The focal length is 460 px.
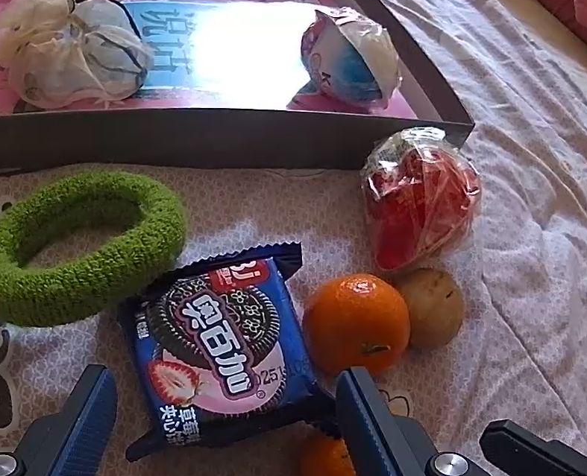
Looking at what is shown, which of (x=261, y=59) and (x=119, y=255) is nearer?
(x=119, y=255)

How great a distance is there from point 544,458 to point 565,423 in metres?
0.08

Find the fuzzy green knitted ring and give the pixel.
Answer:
(78, 252)

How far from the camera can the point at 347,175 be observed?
0.23m

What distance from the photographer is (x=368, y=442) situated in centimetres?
9.2

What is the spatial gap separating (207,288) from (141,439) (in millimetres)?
52

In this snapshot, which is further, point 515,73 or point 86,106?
point 515,73

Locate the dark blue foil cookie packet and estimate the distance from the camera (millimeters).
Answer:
(220, 348), 132 millimeters

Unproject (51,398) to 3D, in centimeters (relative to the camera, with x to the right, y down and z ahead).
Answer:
(-7.7, 5.2, 12.7)

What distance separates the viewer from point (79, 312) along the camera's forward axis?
0.12 meters

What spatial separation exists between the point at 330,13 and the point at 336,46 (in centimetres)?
2.6

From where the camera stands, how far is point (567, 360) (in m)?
0.20

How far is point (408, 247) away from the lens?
17.5 centimetres

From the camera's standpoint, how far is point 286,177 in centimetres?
22.0

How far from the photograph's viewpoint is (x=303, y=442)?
0.477 ft

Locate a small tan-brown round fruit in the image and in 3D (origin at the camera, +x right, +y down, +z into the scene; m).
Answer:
(430, 308), at (0.053, 0.026, 0.169)

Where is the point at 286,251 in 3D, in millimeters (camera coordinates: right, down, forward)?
(-2, 5, 161)

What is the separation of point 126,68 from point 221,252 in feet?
0.38

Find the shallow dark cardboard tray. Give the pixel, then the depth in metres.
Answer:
[164,140], 0.192 metres

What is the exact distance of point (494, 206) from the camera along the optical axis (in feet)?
0.83

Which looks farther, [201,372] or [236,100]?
[236,100]
